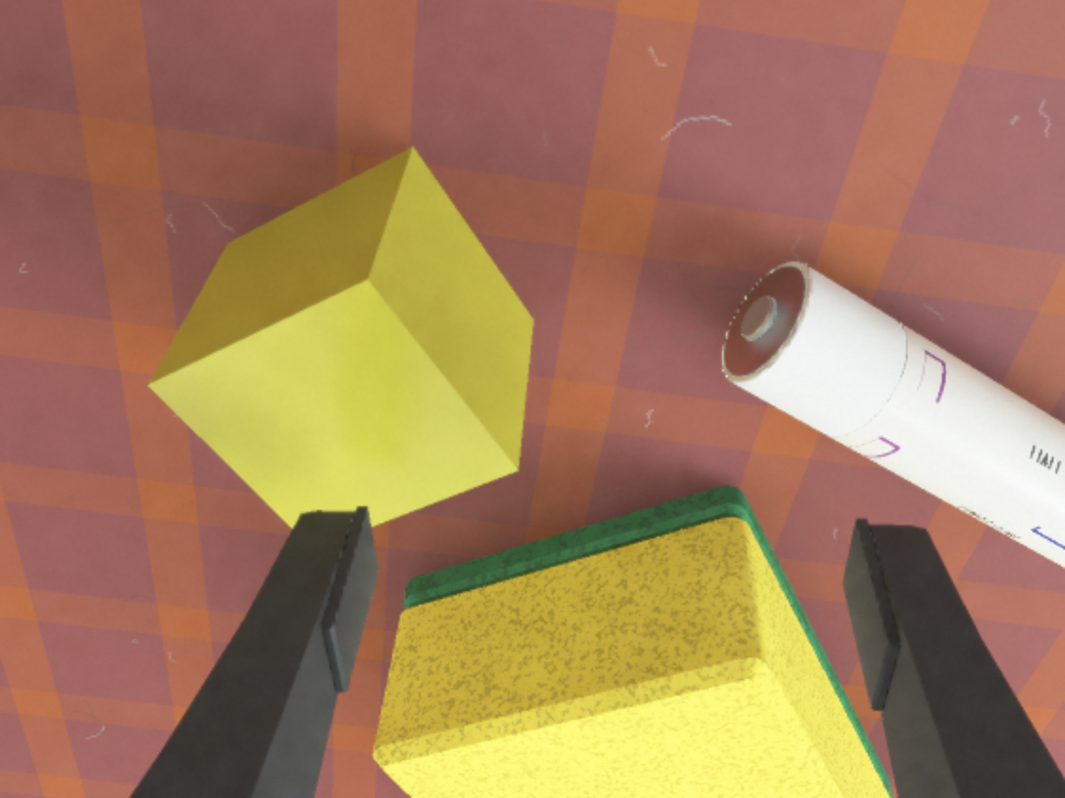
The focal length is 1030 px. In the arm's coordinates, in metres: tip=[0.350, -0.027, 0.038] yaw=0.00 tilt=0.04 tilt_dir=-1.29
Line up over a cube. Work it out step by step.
Cube: pixel (357, 353)
Where the gripper would land: (608, 335)
Gap right in the picture ≈ -0.028 m
Gap up in the picture ≈ 0.020 m
Picture right, in the arm's axes = (cos(yaw), sin(yaw)) = (cos(0.00), sin(0.00)) = (1.000, 0.000)
Picture up, in the arm's axes = (-sin(yaw), cos(yaw)) = (0.000, 1.000)
Move = gap right * picture right + gap up * picture up = -0.028 * (1.000, 0.000) + 0.020 * (0.000, 1.000) = (-0.028, 0.020) m
Target = tip + move = (0.350, -0.027) + (-0.028, 0.020) = (0.322, -0.007) m
Distance to move = sqrt((-0.028)^2 + 0.020^2) = 0.034 m
Lined up before moving (within 0.02 m)? 0.034 >= 0.02, so no
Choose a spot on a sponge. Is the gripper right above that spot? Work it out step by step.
Sponge: pixel (622, 670)
Where the gripper would land: (608, 335)
Gap right in the picture ≈ 0.002 m
Gap up in the picture ≈ -0.037 m
Picture right, in the arm's axes = (cos(yaw), sin(yaw)) = (cos(0.00), sin(0.00)) = (1.000, 0.000)
Picture up, in the arm's axes = (-sin(yaw), cos(yaw)) = (0.000, 1.000)
Move = gap right * picture right + gap up * picture up = 0.002 * (1.000, 0.000) + (-0.037) * (0.000, 1.000) = (0.002, -0.037) m
Target = tip + move = (0.350, -0.027) + (0.002, -0.037) = (0.352, -0.064) m
Distance to move = sqrt(0.002^2 + (-0.037)^2) = 0.037 m
Lined up (within 0.02 m)? 0.037 >= 0.02, so no
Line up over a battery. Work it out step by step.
Battery: pixel (933, 419)
Where the gripper would land: (608, 335)
Gap right in the picture ≈ 0.043 m
Gap up in the picture ≈ -0.001 m
Picture right, in the arm's axes = (cos(yaw), sin(yaw)) = (cos(0.00), sin(0.00)) = (1.000, 0.000)
Picture up, in the arm's axes = (-sin(yaw), cos(yaw)) = (0.000, 1.000)
Move = gap right * picture right + gap up * picture up = 0.043 * (1.000, 0.000) + (-0.001) * (0.000, 1.000) = (0.043, -0.001) m
Target = tip + move = (0.350, -0.027) + (0.043, -0.001) = (0.393, -0.028) m
Distance to move = sqrt(0.043^2 + (-0.001)^2) = 0.043 m
Lined up before moving (within 0.02 m)? 0.043 >= 0.02, so no
